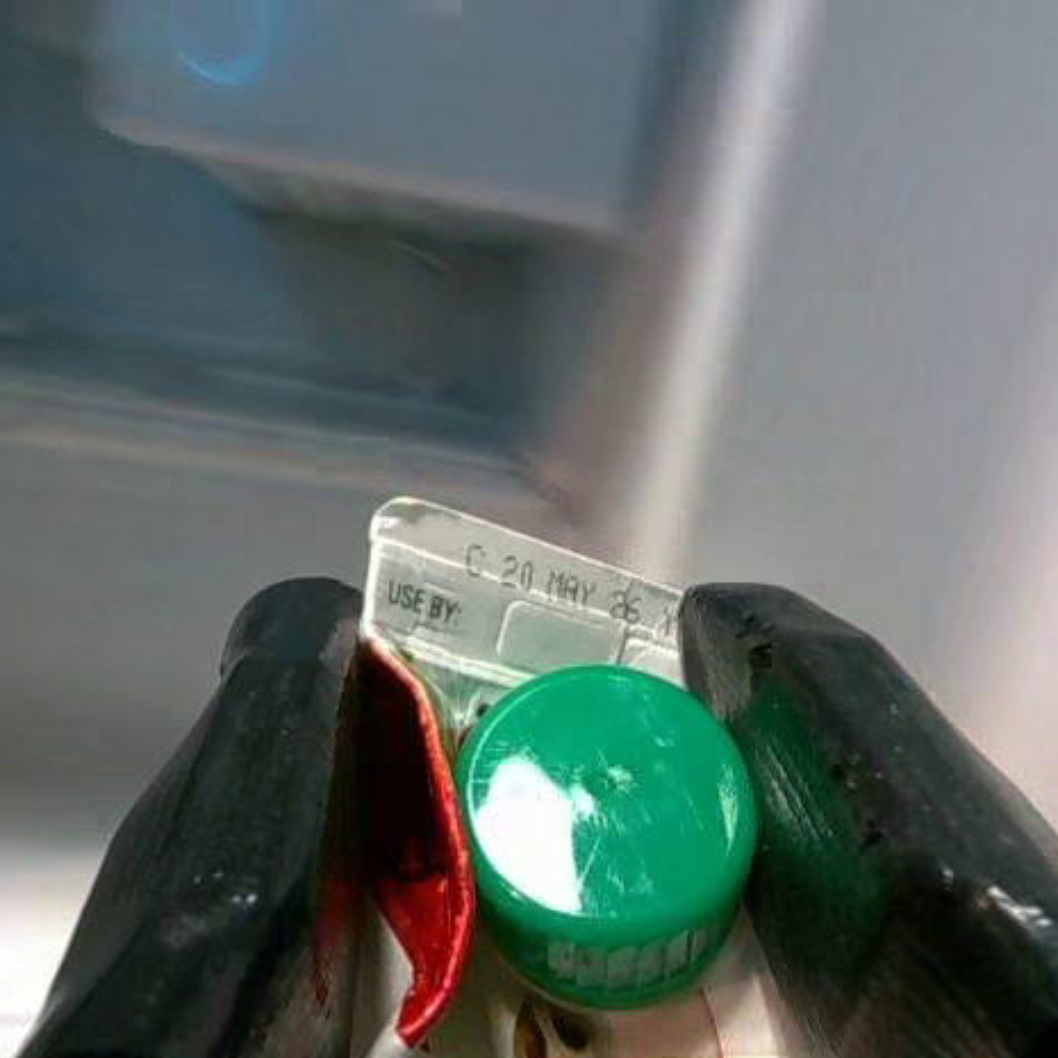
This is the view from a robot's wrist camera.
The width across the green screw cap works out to 23 mm.
